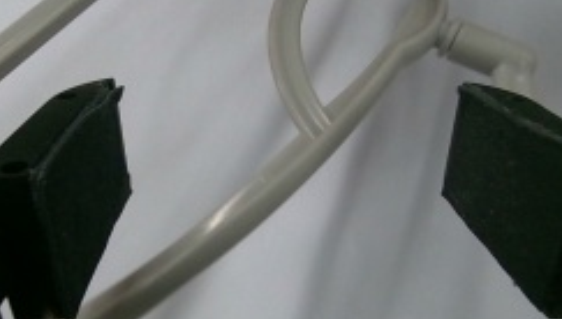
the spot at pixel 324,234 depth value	10.7 in
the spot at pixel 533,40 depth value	13.3 in
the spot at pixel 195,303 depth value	9.9 in
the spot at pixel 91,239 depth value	3.6 in
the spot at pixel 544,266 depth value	3.4 in
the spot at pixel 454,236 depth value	10.8 in
